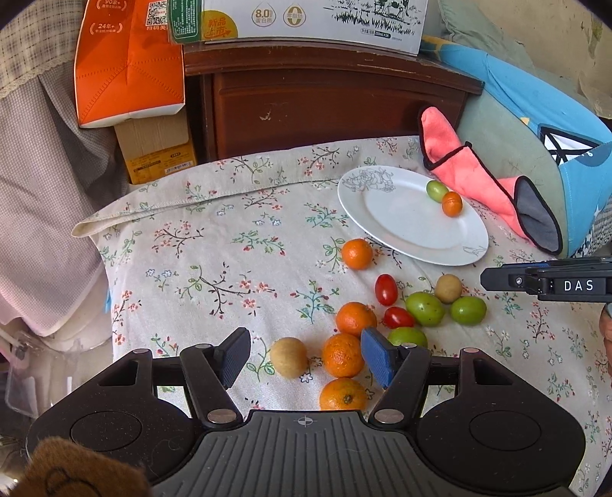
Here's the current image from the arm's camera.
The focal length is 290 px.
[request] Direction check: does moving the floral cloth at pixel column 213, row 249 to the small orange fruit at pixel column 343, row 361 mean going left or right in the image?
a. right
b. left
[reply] a
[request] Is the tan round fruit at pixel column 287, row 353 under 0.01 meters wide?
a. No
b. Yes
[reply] a
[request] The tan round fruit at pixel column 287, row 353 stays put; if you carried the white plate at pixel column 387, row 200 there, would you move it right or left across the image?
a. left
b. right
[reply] a
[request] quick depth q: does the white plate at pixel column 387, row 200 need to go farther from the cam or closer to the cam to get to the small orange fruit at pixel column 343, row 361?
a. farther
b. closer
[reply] b
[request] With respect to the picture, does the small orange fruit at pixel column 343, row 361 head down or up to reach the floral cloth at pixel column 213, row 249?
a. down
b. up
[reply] b
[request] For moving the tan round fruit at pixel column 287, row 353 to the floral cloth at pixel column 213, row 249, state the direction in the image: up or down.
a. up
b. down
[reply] a
